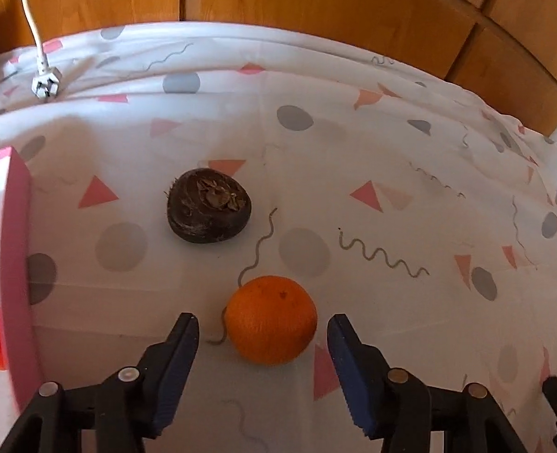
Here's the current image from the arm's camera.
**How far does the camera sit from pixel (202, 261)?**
From where the picture was taken, pixel (202, 261) is about 14.4 centimetres away.

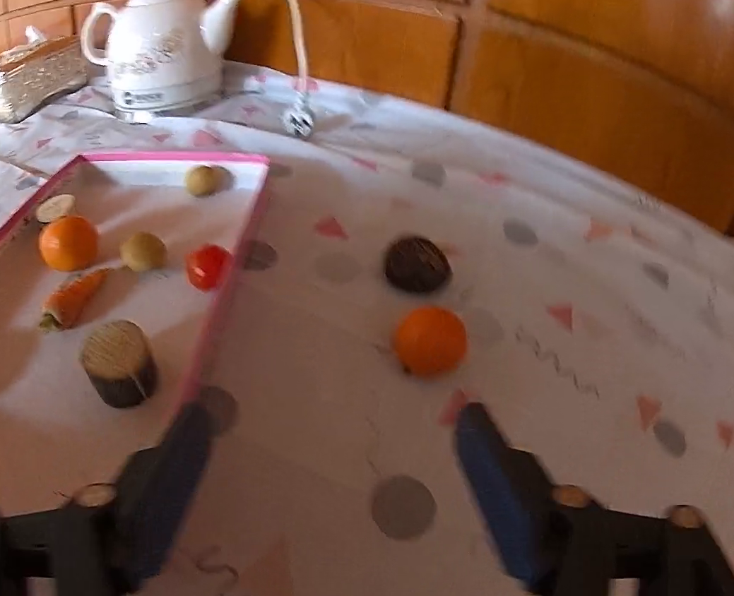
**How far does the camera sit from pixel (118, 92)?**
From where the picture was taken, pixel (118, 92) is about 42.8 centimetres away.

